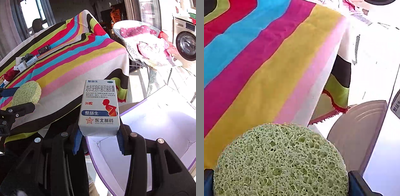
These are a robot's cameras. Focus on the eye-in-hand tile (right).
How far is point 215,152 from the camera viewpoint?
0.134 m

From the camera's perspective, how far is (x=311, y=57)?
212 mm

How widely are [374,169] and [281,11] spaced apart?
0.922ft

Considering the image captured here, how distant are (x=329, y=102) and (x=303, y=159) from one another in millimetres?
293

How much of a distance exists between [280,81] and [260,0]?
21.6 centimetres

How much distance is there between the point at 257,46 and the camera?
228mm

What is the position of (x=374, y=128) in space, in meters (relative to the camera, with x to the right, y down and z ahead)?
(0.161, 0.064, 0.412)

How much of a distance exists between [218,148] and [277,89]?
0.074 m

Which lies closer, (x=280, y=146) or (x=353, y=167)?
(x=280, y=146)

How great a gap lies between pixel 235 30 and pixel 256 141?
0.690 ft

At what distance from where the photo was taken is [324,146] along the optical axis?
0.374 feet

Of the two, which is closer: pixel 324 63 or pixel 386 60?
pixel 324 63

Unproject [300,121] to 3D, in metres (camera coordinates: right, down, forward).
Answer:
(-0.002, 0.026, 0.212)

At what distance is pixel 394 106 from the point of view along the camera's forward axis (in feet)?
0.568

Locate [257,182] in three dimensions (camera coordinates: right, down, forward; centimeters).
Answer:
(-2.3, 4.4, 9.5)

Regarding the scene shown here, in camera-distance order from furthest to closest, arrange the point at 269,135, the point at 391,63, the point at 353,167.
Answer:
1. the point at 391,63
2. the point at 353,167
3. the point at 269,135

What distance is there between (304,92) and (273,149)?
94mm

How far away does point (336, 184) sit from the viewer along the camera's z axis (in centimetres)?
9.9

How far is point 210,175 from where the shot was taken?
95 millimetres

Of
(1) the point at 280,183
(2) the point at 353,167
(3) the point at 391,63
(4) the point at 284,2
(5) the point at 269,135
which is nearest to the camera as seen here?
(1) the point at 280,183

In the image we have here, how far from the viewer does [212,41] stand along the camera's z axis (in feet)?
0.822

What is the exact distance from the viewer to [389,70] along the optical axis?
122.0cm
